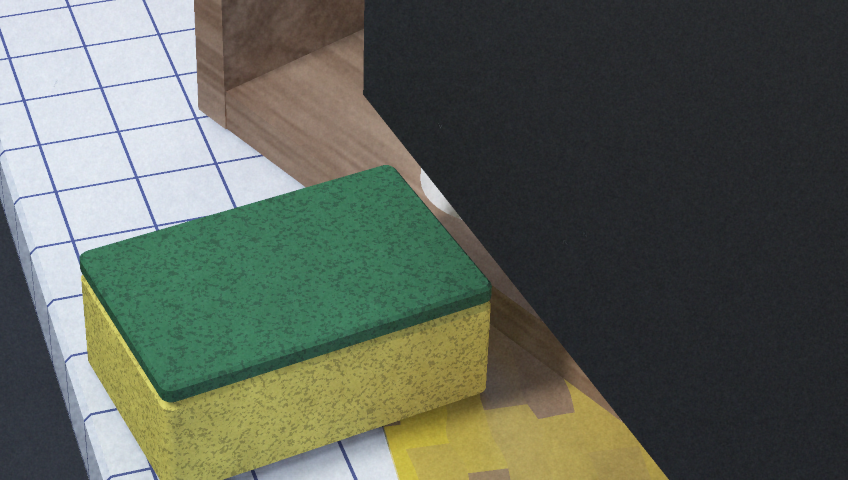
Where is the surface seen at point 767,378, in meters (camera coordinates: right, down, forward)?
(0.059, 0.024, 0.399)

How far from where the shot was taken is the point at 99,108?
2.532 ft

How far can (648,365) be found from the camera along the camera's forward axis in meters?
0.44

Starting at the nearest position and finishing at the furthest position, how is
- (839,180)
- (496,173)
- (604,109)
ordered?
1. (839,180)
2. (604,109)
3. (496,173)

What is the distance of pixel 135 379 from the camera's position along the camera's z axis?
0.62 meters

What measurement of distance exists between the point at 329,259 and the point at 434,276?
30mm

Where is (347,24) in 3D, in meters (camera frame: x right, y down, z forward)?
(-0.026, -0.073, 0.776)

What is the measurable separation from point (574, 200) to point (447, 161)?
61 mm

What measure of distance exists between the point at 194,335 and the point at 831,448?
0.876 feet

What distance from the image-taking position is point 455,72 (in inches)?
19.26

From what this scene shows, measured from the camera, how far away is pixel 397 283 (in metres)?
0.64

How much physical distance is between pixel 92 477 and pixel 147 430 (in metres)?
0.04

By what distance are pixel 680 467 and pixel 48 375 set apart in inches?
57.88

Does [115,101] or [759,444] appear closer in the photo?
[759,444]

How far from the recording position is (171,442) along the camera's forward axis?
0.61 m

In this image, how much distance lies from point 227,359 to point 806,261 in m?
0.26

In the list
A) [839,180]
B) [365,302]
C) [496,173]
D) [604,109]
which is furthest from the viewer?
[365,302]

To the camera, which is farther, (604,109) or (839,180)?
(604,109)

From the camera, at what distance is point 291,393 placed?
624 millimetres

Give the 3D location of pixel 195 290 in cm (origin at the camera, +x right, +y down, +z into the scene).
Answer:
(-6.3, 1.4, 63.2)

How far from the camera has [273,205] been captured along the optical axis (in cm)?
66.3

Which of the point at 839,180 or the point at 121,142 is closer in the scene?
the point at 839,180

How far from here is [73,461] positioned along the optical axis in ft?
5.87
